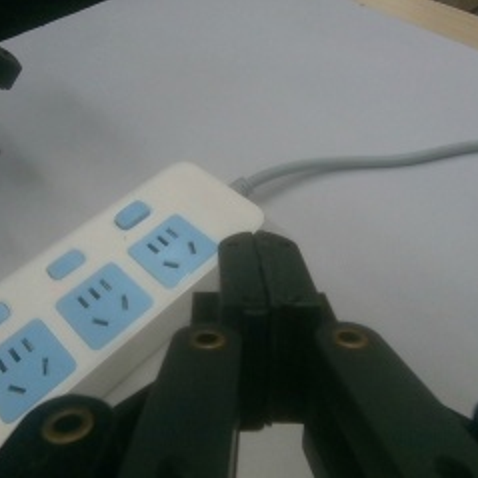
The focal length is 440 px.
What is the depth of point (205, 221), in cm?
22.5
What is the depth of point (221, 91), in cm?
34.4
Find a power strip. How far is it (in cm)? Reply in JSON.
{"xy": [59, 333], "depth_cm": 19.1}
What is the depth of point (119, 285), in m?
0.204
